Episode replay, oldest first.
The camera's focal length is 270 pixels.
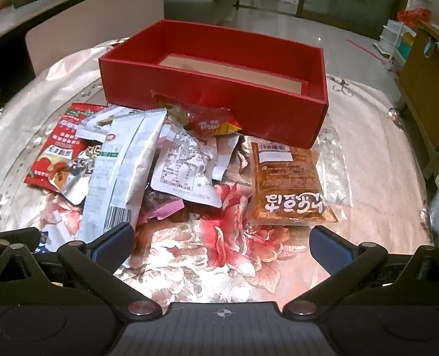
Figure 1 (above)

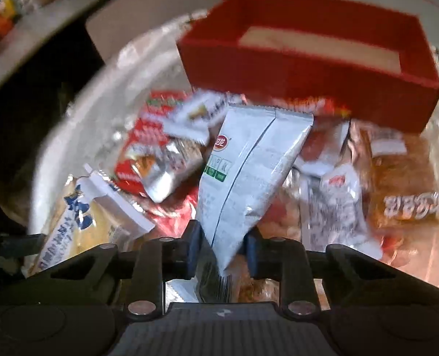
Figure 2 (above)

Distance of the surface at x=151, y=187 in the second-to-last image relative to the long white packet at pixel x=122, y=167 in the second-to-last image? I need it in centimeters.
3.0 centimetres.

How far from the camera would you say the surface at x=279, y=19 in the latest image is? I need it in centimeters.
36.4 centimetres.

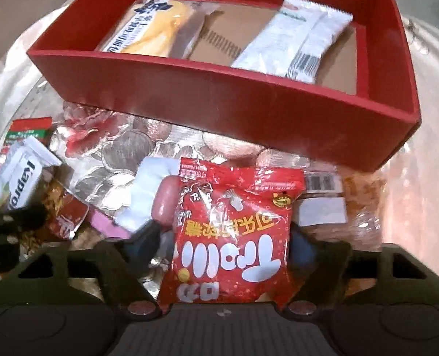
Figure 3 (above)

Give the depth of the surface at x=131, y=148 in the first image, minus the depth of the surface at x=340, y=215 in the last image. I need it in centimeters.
7.4 centimetres.

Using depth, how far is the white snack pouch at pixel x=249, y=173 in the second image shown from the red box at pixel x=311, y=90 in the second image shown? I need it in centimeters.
17.4 centimetres.

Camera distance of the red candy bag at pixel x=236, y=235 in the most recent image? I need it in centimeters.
12.7 centimetres.

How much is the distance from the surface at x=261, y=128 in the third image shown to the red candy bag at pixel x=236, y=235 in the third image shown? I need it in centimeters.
7.4 centimetres.

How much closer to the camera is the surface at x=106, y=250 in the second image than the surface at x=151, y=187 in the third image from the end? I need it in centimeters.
13.1 centimetres.

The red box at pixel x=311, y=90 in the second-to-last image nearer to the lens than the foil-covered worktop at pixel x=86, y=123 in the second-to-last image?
Yes.

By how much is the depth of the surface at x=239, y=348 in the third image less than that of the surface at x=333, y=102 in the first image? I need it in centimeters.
34.4 centimetres.

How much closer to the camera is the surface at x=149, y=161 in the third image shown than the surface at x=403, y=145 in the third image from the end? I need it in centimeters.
14.8 centimetres.

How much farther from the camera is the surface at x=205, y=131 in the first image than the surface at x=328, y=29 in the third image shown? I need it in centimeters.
6.5 centimetres.

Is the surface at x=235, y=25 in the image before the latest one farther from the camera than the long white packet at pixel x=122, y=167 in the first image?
Yes.

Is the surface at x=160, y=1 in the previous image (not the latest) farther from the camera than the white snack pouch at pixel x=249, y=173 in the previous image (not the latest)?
Yes.

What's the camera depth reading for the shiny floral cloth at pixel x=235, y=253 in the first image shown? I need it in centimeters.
23.0 centimetres.

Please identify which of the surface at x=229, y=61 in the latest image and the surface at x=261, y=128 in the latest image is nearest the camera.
The surface at x=261, y=128 in the latest image.

